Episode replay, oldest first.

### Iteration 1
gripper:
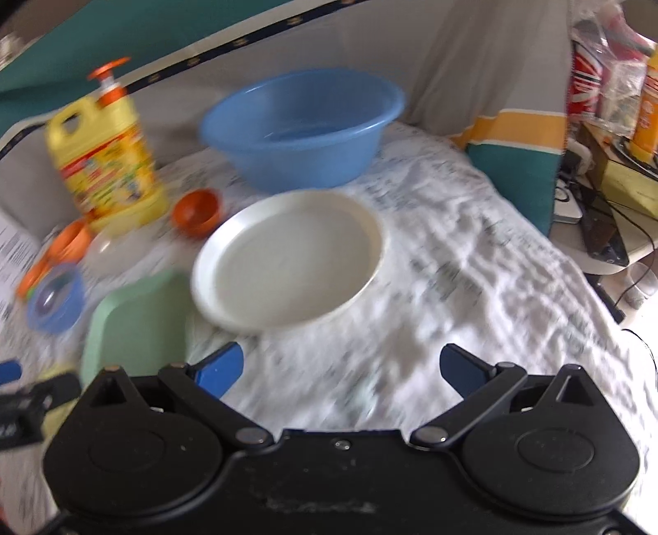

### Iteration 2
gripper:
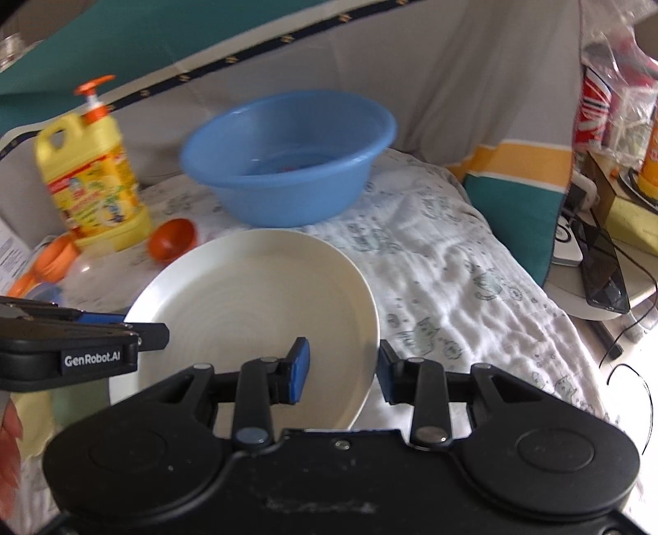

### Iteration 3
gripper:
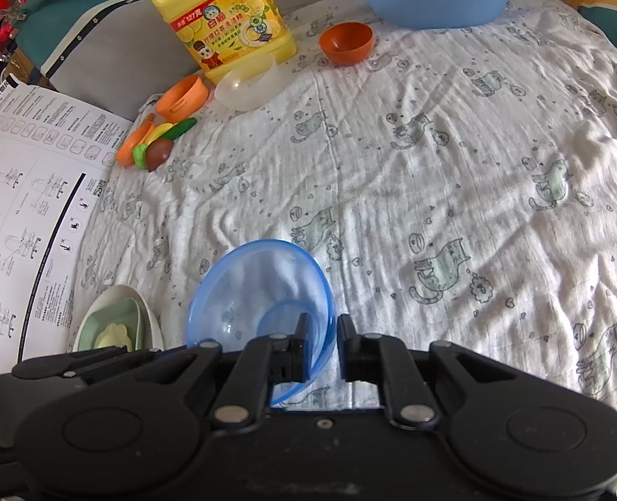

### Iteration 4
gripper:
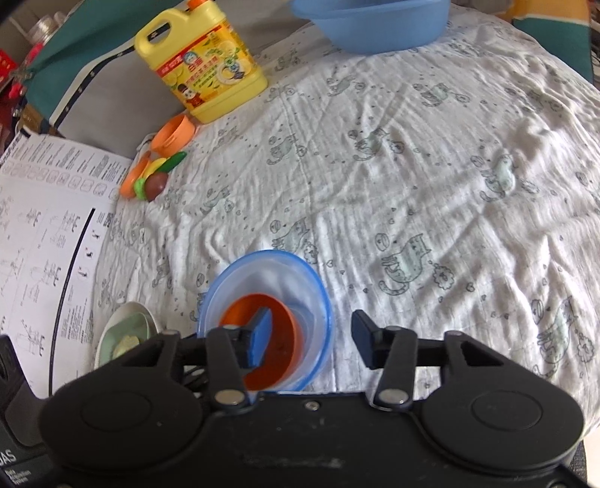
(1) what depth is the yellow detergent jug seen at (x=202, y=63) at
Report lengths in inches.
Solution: 13.6 in.
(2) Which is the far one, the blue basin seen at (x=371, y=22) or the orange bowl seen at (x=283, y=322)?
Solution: The blue basin.
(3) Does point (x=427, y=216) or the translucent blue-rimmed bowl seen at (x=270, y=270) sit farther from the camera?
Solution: Point (x=427, y=216).
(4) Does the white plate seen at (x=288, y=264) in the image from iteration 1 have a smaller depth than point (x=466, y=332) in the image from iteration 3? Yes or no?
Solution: No.
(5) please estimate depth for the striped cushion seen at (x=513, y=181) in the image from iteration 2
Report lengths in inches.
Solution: 14.2 in.
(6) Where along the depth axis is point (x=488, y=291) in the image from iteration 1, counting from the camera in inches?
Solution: 9.3 in.
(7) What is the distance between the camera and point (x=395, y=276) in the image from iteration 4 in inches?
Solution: 7.5 in.
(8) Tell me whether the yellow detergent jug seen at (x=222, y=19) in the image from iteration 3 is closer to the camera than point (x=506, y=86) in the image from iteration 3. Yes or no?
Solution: No.
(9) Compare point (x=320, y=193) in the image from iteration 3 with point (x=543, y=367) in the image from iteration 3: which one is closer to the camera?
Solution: Point (x=543, y=367) in the image from iteration 3.
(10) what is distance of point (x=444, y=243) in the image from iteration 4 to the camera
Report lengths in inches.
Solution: 7.3 in.
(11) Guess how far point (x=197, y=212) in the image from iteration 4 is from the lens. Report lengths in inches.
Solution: 13.0 in.
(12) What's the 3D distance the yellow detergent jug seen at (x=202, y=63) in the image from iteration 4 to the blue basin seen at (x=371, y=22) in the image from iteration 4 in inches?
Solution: 10.3 in.
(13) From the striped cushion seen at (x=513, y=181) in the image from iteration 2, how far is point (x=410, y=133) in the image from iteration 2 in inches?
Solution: 7.9 in.
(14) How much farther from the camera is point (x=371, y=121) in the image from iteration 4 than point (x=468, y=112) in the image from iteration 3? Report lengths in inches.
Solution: 1.5 in.
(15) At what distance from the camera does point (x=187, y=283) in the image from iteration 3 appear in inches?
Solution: 11.0 in.
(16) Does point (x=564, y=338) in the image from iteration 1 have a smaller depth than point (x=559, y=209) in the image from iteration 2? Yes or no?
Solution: Yes.
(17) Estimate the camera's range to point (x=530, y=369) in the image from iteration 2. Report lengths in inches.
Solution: 7.7 in.
